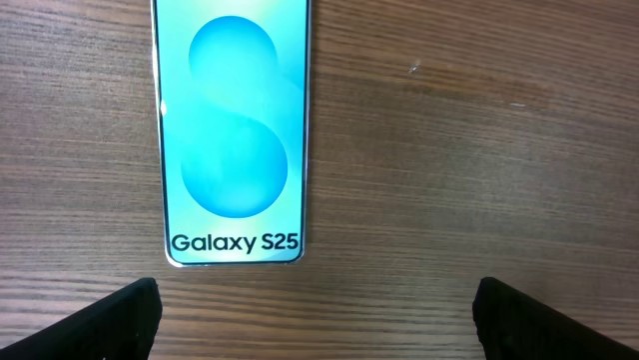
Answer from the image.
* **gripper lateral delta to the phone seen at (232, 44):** left 41 millimetres
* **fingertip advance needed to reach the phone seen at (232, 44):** 93 millimetres
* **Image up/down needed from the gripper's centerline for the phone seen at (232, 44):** up
